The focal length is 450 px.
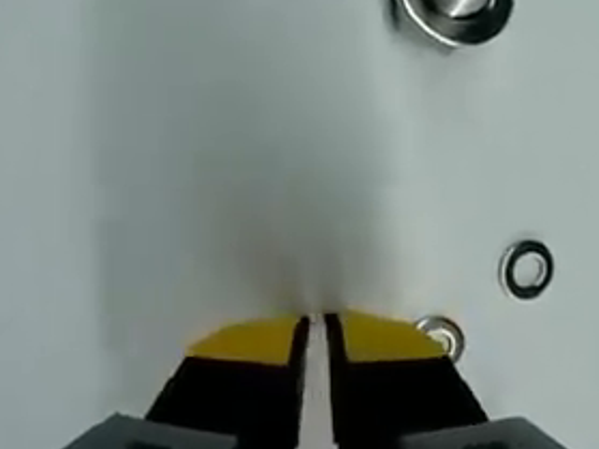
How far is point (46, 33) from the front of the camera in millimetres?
129

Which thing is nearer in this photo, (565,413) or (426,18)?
(426,18)

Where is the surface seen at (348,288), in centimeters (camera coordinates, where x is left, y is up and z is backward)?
(-1.5, -2.0, -13.5)

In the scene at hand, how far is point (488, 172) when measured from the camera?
0.13m

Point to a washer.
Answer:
[441,338]

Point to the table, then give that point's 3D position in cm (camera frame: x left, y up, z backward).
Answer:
[117, 31], at (6.0, 6.0, -12.9)

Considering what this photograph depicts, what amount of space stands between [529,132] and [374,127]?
0.05 metres

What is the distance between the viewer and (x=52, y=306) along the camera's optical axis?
0.14 meters

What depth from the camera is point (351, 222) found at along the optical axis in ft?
0.44

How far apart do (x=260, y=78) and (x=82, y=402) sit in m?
0.13

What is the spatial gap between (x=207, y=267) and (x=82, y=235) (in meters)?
0.04

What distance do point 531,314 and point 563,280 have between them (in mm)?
16

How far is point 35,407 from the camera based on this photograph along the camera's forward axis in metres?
0.14

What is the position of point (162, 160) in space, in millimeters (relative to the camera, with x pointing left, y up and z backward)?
(41, 18, -132)

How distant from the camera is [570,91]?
13.2cm

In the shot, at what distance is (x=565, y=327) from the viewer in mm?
137

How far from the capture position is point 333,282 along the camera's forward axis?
0.14 m
